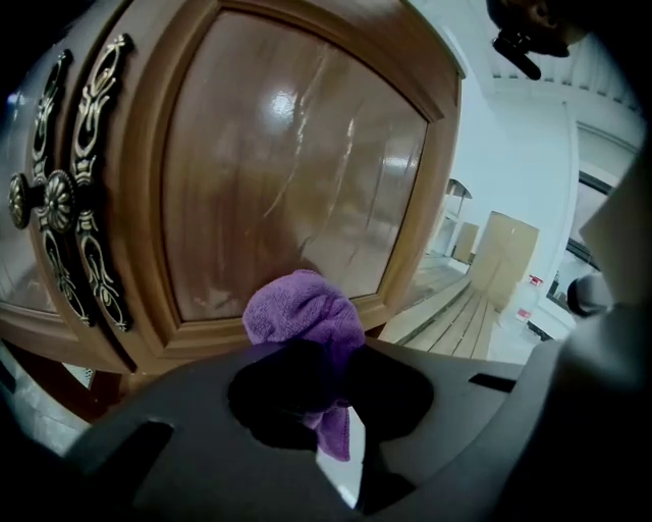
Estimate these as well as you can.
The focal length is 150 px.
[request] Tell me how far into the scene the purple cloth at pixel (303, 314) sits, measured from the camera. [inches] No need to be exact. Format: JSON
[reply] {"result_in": 3}
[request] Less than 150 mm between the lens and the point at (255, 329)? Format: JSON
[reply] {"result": true}
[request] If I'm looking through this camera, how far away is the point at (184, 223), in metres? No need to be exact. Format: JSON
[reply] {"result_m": 0.06}
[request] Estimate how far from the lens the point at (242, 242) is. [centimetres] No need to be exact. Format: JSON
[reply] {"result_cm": 7}
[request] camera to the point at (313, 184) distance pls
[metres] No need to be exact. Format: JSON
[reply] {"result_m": 0.08}
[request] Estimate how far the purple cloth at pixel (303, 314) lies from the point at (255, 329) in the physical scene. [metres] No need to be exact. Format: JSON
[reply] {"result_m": 0.04}
